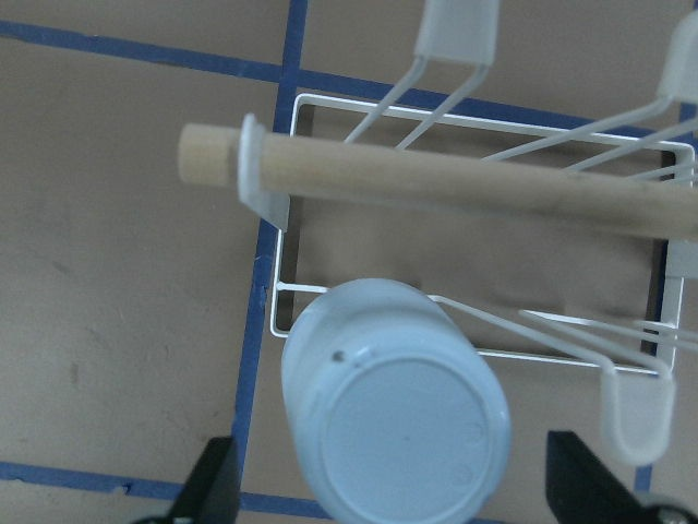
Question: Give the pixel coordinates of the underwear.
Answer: No underwear in this image

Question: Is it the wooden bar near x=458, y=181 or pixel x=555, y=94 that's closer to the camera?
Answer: The wooden bar near x=458, y=181

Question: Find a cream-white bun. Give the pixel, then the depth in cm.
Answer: Not in this picture

